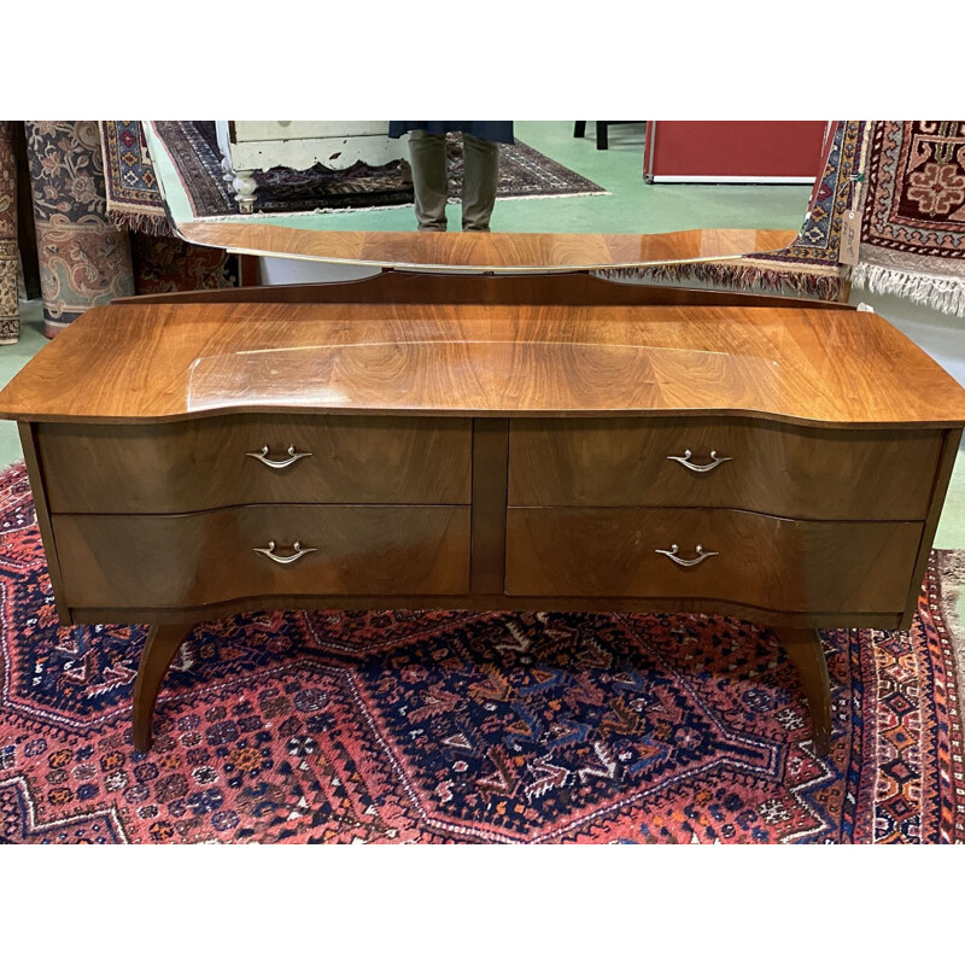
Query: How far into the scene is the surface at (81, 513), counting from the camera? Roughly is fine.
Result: The camera is 2.6 metres from the surface at (81, 513).
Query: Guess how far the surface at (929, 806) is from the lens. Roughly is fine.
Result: The camera is 2.8 metres from the surface at (929, 806).
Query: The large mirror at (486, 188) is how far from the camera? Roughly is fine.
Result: 2.8 metres.
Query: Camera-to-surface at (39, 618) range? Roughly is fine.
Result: Maybe 3.2 metres.
